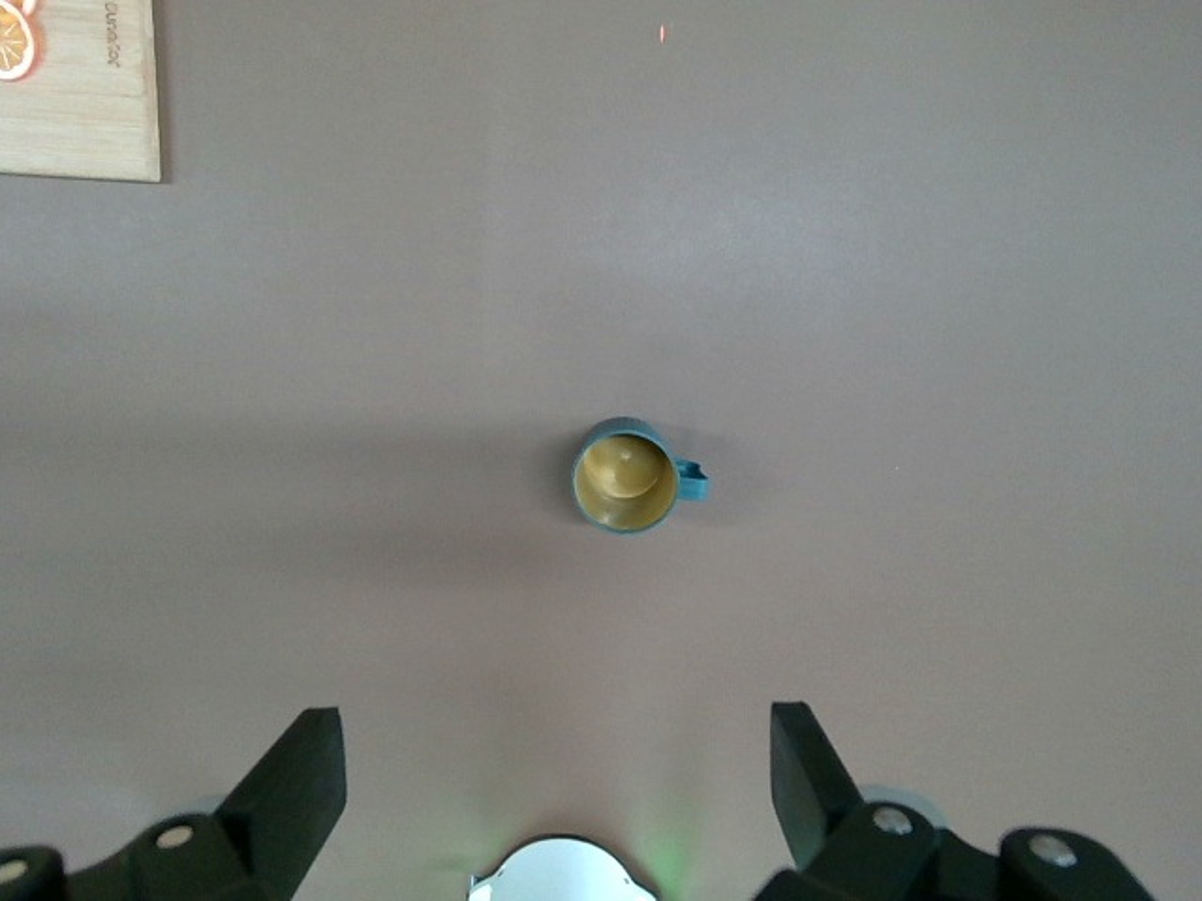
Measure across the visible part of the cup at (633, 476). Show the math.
True span ≈ 9.8 cm
Edges: (603, 421), (659, 523)
Span in the image = sqrt((659 - 603)^2 + (523 - 421)^2) = 116 px
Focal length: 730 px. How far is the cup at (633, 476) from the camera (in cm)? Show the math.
Depth = focal length * true span / span in the image = 730 * 9.8 / 116 = 61.7 cm
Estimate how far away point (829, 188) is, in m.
0.60
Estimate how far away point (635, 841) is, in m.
0.72
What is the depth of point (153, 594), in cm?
68.4
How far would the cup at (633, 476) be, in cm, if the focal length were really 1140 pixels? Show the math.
Depth = focal length * true span / span in the image = 1140 * 9.8 / 116 = 96.3 cm
